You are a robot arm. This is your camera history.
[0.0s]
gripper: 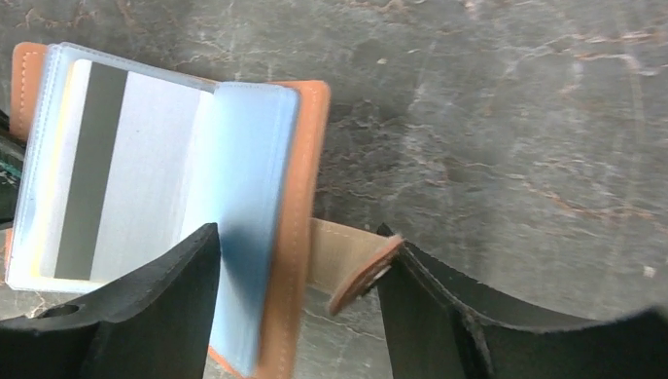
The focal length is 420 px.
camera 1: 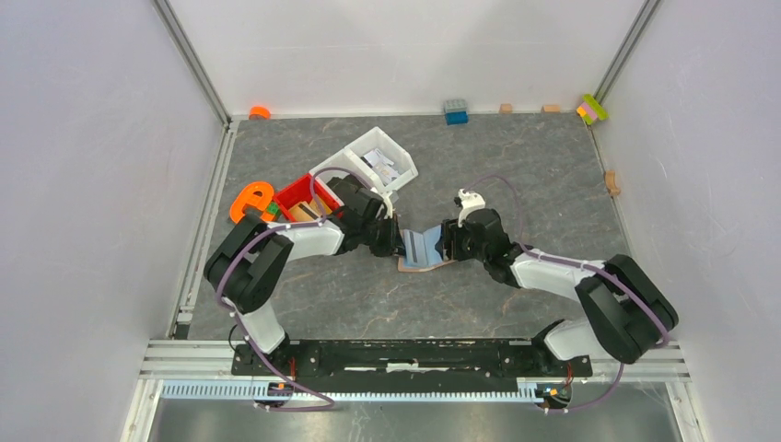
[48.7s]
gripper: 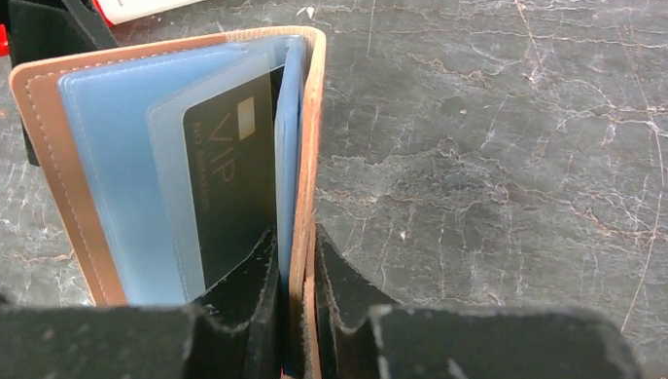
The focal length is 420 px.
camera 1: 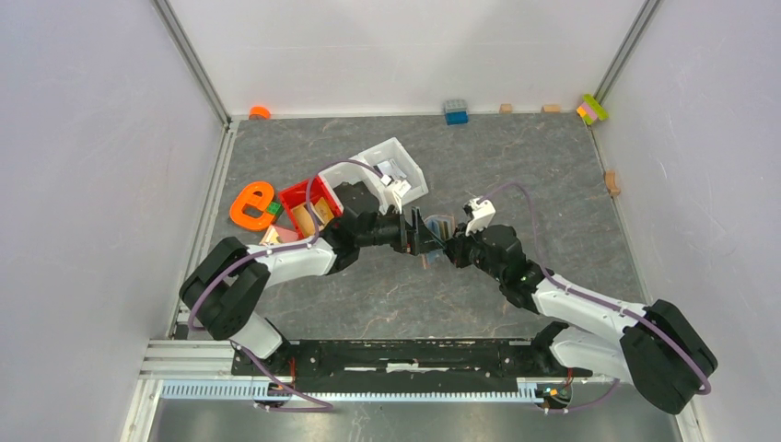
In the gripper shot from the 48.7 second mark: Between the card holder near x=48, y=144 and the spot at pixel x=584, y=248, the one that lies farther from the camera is the spot at pixel x=584, y=248.
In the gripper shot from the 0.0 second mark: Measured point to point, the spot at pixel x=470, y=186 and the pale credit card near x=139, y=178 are 13.0 cm apart.
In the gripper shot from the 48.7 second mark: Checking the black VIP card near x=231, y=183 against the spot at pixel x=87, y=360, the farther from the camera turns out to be the black VIP card near x=231, y=183.
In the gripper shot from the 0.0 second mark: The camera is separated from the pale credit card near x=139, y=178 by 16.2 cm.
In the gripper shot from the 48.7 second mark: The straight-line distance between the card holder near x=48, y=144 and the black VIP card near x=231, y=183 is 5.2 cm.
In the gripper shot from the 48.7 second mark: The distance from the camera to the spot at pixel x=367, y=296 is 8.5 cm.
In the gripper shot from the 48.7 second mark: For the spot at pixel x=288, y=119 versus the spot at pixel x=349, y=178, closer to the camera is the spot at pixel x=288, y=119.
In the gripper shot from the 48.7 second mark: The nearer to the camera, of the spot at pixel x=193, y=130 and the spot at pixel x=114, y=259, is the spot at pixel x=193, y=130.
